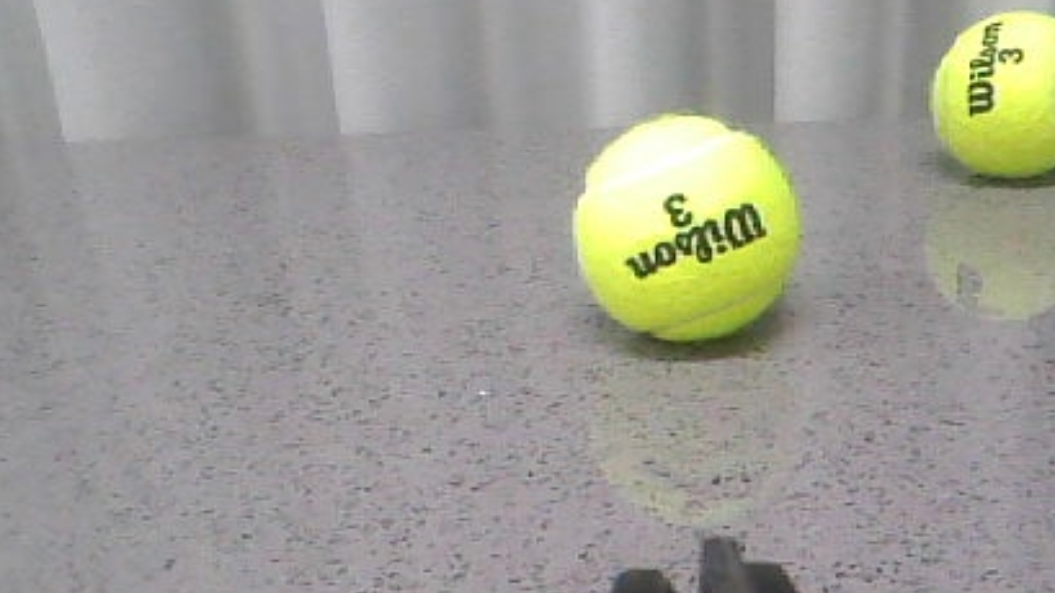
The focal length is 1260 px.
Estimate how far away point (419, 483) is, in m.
0.318
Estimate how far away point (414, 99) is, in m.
0.659
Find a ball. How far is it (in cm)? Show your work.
Position in the image: (1020, 78)
Edge pixels: (1017, 11), (1017, 176)
Apparent span = 176 - 11 = 165 px
Real span ≈ 6.6 cm
Depth = focal length * real span / apparent span = 1260 * 6.6 / 165 = 50.4 cm
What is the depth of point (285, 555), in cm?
29.0
